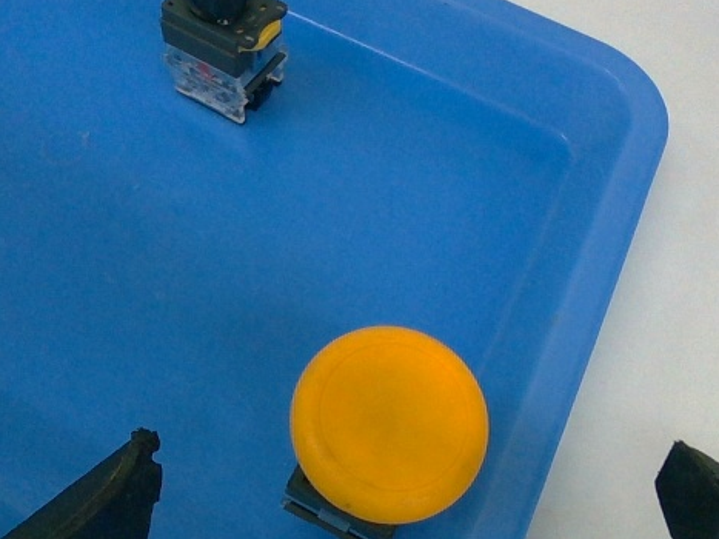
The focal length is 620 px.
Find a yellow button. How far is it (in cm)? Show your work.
Location: (390, 408)
Edges: (291, 425), (487, 425)
Span in the image = 487 - 291 = 196 px
Real span ≈ 3.7 cm
Distance from the camera = focal length × real span / span in the image = 620 × 3.7 / 196 = 11.7 cm
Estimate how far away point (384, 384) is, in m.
0.119
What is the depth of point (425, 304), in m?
0.212
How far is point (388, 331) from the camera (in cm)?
12.5
